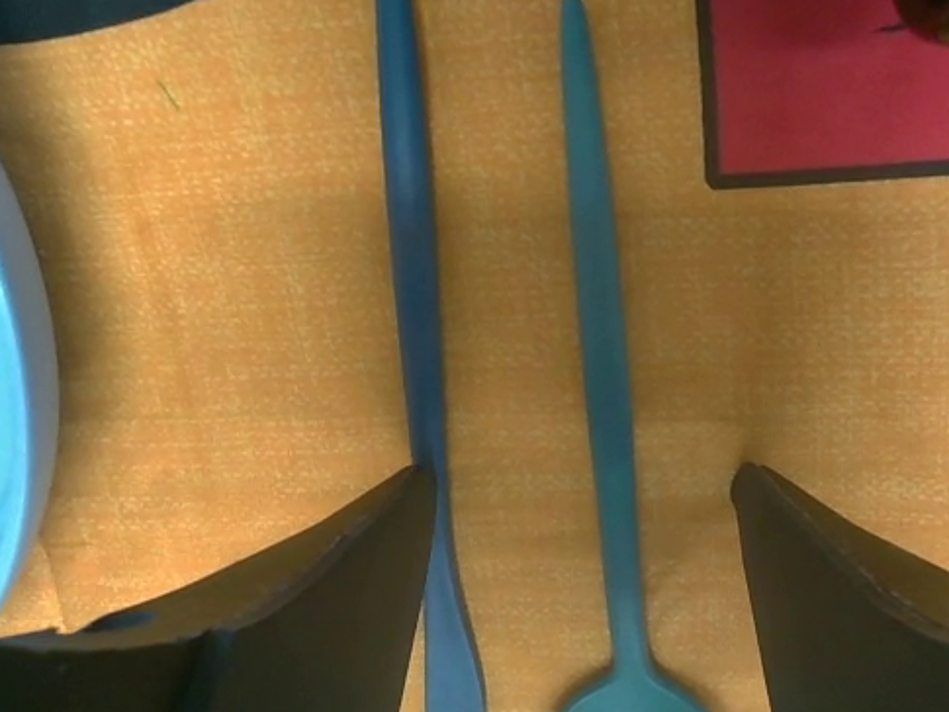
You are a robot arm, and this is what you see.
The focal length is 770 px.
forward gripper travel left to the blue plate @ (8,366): 5 millimeters
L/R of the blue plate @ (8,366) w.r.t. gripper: left
